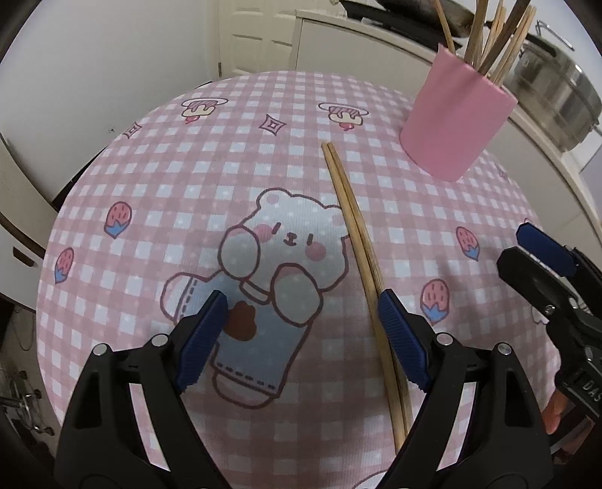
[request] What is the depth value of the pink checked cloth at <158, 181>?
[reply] 152 mm.
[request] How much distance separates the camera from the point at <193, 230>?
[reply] Its depth is about 137 mm.
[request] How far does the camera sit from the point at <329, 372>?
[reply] Somewhere near 106 mm.
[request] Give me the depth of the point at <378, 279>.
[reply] Roughly 134 mm.
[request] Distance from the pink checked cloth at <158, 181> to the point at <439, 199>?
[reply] Just about 233 mm.
